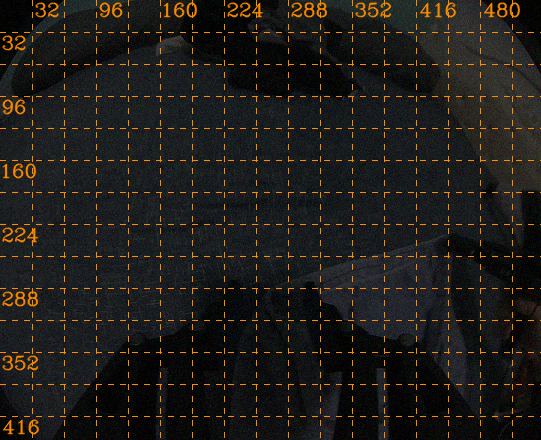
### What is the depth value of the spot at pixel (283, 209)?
199 millimetres

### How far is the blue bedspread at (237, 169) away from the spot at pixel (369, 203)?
160 millimetres

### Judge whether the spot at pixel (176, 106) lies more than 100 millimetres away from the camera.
yes

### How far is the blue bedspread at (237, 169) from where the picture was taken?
208 millimetres

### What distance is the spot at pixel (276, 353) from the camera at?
130 millimetres

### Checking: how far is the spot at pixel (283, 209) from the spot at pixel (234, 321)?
129 millimetres

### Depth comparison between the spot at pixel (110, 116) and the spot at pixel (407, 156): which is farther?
the spot at pixel (407, 156)

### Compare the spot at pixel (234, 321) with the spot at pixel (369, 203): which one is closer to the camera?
the spot at pixel (234, 321)

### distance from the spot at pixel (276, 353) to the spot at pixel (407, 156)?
406 millimetres

